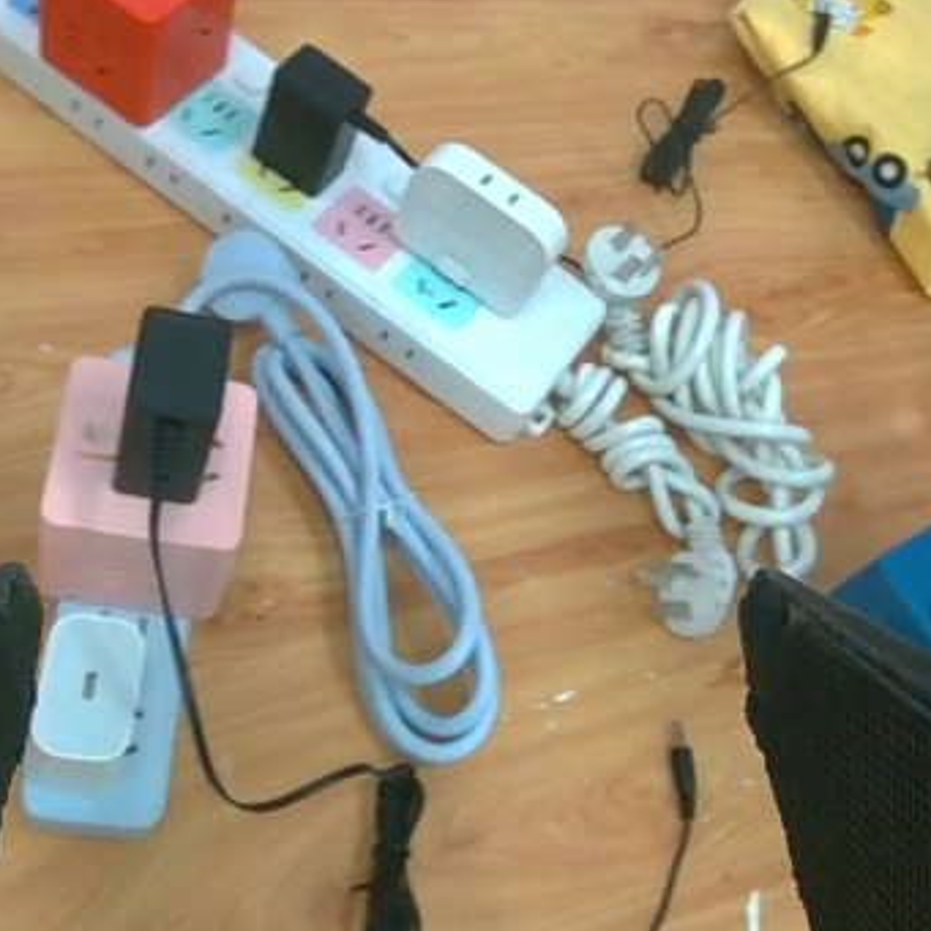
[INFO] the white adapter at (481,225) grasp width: 66 millimetres.
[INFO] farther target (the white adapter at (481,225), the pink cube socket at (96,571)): The white adapter.
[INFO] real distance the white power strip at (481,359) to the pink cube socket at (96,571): 186 millimetres.
